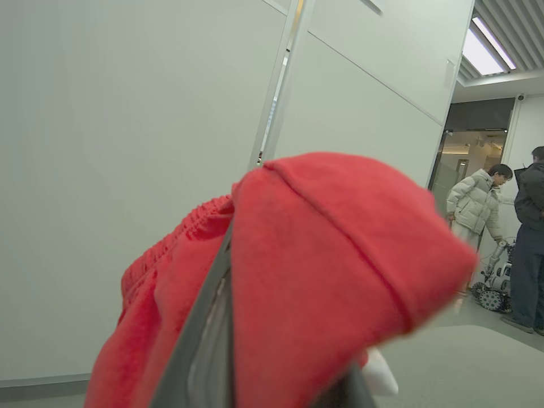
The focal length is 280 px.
Which would the camera see as farther away: pixel (48, 300) or pixel (500, 90)?
(A) pixel (500, 90)
(B) pixel (48, 300)
Answer:
(A)
Please report the distance between the lens and pixel (319, 49).
(A) 0.516 m
(B) 0.965 m
(C) 0.276 m
Answer:
(B)
How far would I have to move to get from pixel (41, 249) to pixel (460, 106) in a straight line?
(A) 5.414 m
(B) 2.602 m
Answer:
(A)
Estimate the camera's range to pixel (86, 166).
(A) 0.630 m
(B) 0.358 m
Answer:
(A)
Find which of pixel (41, 249) and pixel (460, 106) lies farther from the camera.
(A) pixel (41, 249)
(B) pixel (460, 106)
Answer:
(B)
From the viewpoint of this shot, is pixel (54, 40) under 0.3 m away?
(A) Yes
(B) No
Answer:
(B)
